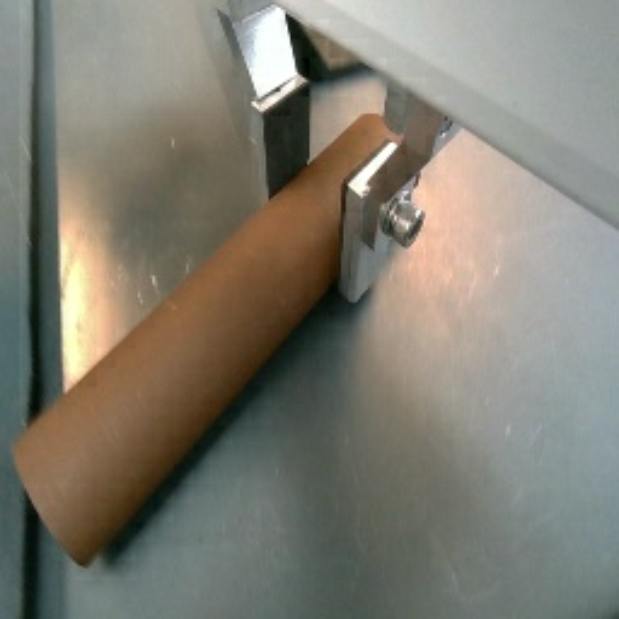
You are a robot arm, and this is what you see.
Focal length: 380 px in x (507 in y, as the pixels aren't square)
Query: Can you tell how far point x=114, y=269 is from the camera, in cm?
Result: 15.2 cm
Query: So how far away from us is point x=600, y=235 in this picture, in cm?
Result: 16.3 cm
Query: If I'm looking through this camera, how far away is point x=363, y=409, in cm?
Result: 12.8 cm
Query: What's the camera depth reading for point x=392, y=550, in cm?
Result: 10.9 cm
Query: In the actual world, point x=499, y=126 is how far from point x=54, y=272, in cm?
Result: 16.0 cm
